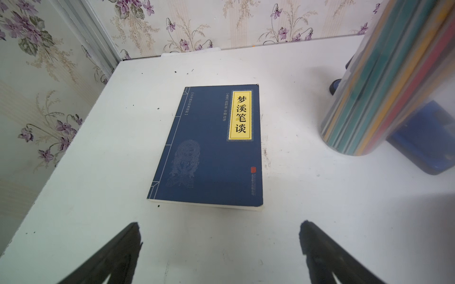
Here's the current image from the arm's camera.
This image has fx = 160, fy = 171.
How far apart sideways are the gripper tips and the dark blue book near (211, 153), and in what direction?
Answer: 1.7 cm to the left to line up with the dark blue book near (211, 153).
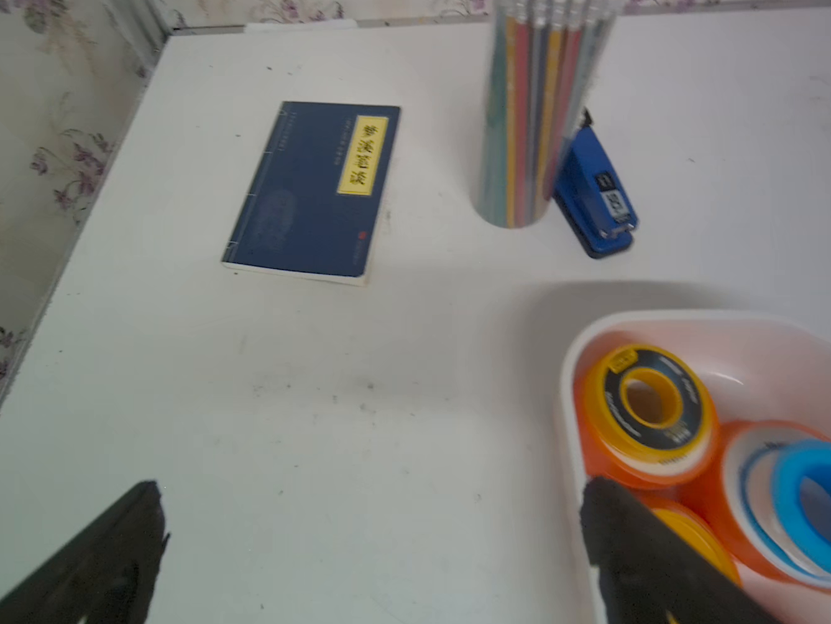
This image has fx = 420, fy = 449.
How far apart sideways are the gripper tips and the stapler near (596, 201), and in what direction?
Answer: 15.8 cm to the right to line up with the stapler near (596, 201).
